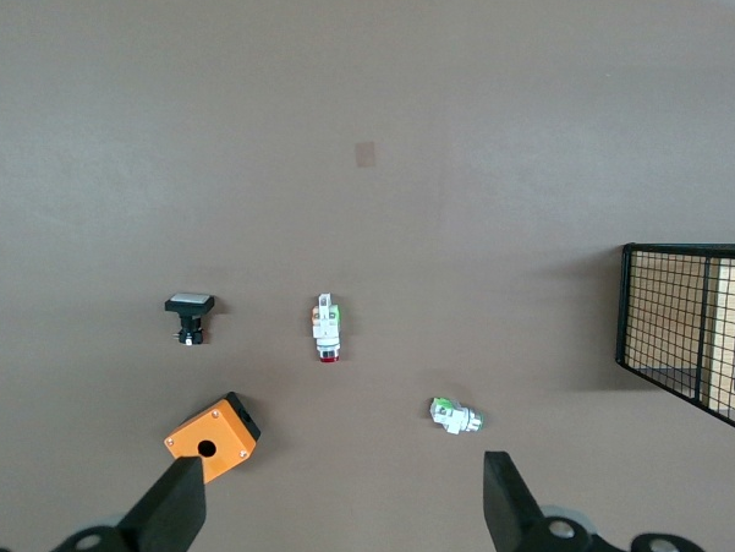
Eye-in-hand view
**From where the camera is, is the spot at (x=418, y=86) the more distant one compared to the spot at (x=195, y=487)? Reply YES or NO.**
YES

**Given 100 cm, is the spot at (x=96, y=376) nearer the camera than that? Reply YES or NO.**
YES

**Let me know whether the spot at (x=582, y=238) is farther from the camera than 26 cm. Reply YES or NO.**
YES

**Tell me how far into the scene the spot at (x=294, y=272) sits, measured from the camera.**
It's roughly 59.9 cm from the lens.

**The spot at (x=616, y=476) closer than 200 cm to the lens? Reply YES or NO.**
YES

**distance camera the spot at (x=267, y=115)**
Roughly 57.8 cm from the viewpoint.

